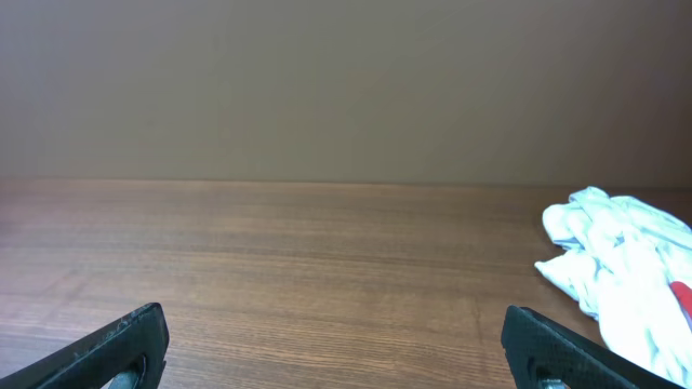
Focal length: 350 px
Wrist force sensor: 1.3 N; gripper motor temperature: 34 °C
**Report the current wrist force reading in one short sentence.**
The wrist force sensor reads 1.3 N.

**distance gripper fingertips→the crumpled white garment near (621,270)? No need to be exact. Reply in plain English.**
Measured from the fingertips, the crumpled white garment near (621,270) is 10 in away.

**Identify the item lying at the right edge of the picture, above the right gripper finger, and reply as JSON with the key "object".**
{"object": "crumpled pale cloth"}

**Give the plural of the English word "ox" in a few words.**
The plural is "oxen"

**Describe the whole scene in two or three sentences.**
A mostly bare brown wood-grain surface stretches back to a plain greyish wall. A crumpled piece of pale fabric lies on the right, with a bit of red showing at the edge of the picture. Two dark gripper fingers reach in from the bottom corners.

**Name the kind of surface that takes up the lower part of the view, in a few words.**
Brown wood-grain surface

